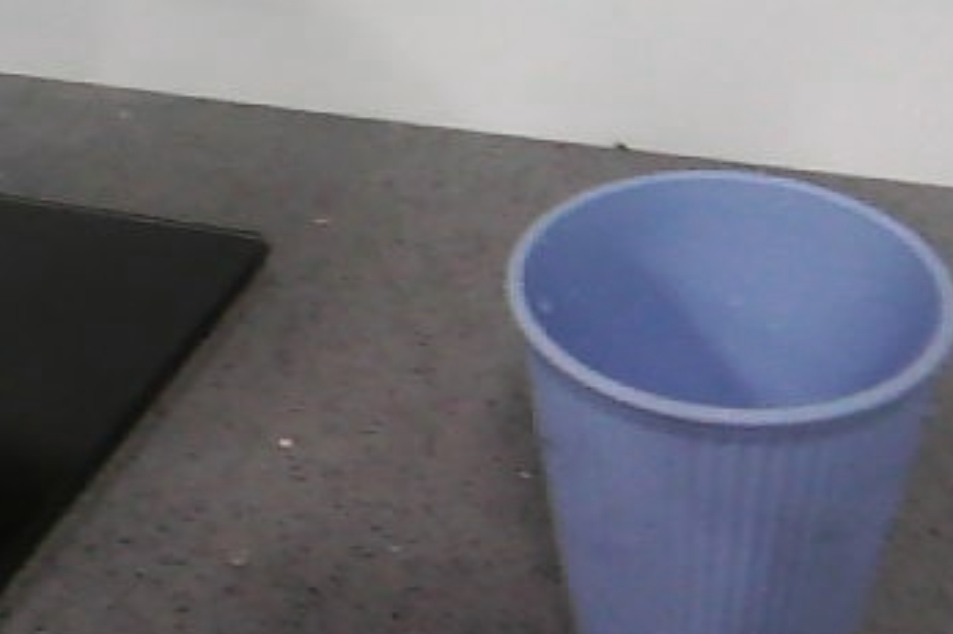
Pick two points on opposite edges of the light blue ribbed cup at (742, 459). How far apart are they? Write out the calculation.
Real size ≈ 7.2 cm
Opposite edges: (549, 499), (921, 424)
Size in pixels = √((921 - 549)² + (499 - 424)²) = 379 px
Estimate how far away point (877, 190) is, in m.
0.483
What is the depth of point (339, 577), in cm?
33.6
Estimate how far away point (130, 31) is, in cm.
56.0
